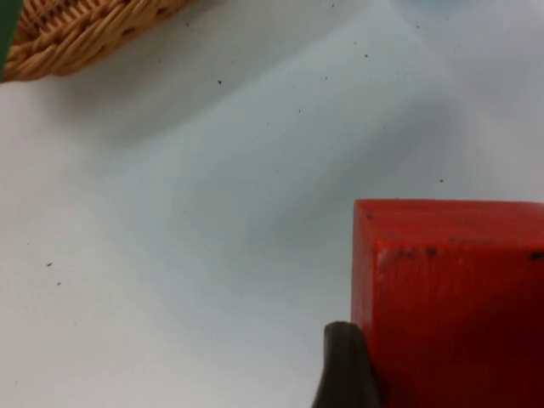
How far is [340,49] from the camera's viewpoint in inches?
12.53

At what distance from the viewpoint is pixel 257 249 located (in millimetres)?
306

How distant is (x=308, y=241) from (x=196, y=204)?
7.0cm

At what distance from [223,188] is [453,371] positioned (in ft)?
0.729

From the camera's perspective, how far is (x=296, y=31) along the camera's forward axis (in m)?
0.319

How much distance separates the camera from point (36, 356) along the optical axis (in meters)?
0.297

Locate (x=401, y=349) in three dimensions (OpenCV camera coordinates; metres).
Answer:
(0.026, 0.026, 0.102)

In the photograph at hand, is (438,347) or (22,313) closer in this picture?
(438,347)

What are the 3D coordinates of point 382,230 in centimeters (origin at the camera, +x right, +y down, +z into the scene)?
(2.4, 0.3, 11.2)

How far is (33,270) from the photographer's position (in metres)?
0.301

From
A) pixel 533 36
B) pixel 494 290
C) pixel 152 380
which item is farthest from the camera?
pixel 533 36

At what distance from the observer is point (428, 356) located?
10.2 centimetres

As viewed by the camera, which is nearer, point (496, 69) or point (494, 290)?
point (494, 290)

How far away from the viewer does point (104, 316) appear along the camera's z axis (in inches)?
11.82

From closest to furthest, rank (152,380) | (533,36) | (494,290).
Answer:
(494,290)
(152,380)
(533,36)

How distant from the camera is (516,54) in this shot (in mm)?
321

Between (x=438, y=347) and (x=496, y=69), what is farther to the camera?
(x=496, y=69)

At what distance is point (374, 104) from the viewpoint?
1.037 feet

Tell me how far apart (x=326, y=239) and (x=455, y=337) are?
208 mm

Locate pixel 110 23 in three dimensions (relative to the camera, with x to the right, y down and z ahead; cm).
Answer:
(-7.7, -9.4, 25.0)

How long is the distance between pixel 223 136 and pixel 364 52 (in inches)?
3.95

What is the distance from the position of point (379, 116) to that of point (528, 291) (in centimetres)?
23.1

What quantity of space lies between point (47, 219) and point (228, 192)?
106mm
